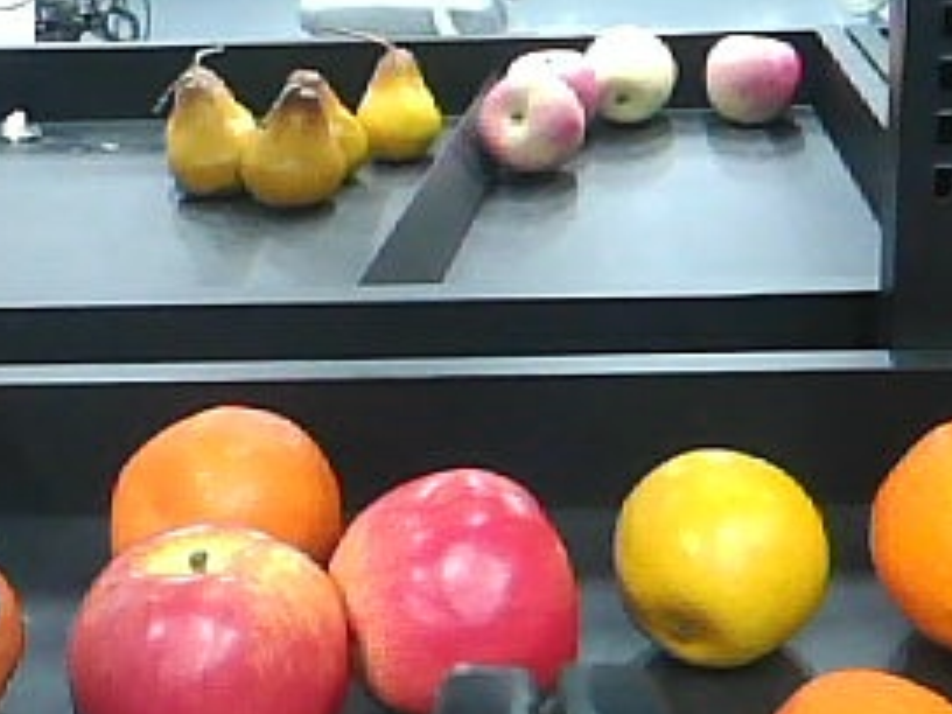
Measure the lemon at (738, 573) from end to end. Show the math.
Actual span ≈ 8.4 cm
Opposite edges: (644, 479), (797, 632)
Span in the image = sqrt((797 - 644)^2 + (632 - 479)^2) = 216 px
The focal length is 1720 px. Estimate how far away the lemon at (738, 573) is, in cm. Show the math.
Depth = focal length * actual span / span in the image = 1720 * 8.4 / 216 = 66.9 cm
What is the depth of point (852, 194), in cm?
131.0
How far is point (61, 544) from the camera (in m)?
0.81
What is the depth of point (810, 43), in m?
1.52
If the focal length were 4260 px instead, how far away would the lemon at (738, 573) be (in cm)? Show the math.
Depth = focal length * actual span / span in the image = 4260 * 8.4 / 216 = 165.7 cm
